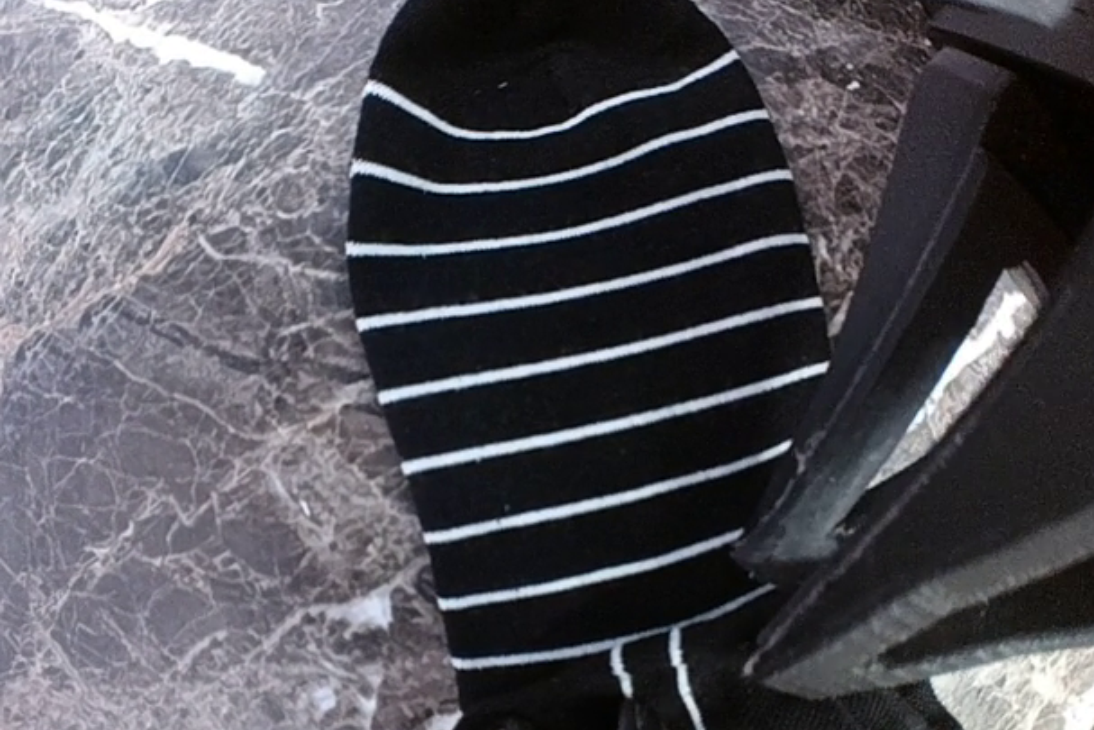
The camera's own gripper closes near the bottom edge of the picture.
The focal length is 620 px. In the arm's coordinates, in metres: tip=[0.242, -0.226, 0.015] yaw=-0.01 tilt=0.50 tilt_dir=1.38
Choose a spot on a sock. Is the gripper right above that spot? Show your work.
Sock: pixel (577, 332)
Going straight down, the gripper lands at: (574, 728)
Gap right in the image ≈ 0.001 m
Gap up in the image ≈ 0.064 m
Image right, in the arm's axes = (cos(yaw), sin(yaw)) = (cos(-0.01), sin(-0.01)) = (1.000, -0.010)
Image up, in the arm's axes = (-sin(yaw), cos(yaw)) = (0.010, 1.000)
Move = gap right × image right + gap up × image up = 0.001 × (1.000, -0.010) + 0.064 × (0.010, 1.000) = (0.002, 0.064) m
New position = tip + move = (0.242, -0.226) + (0.002, 0.064) = (0.244, -0.162) m
Length of the move = √(0.002² + 0.064²) = 0.064 m
Lined up (within 0.02 m)? 0.064 ≥ 0.02, so no
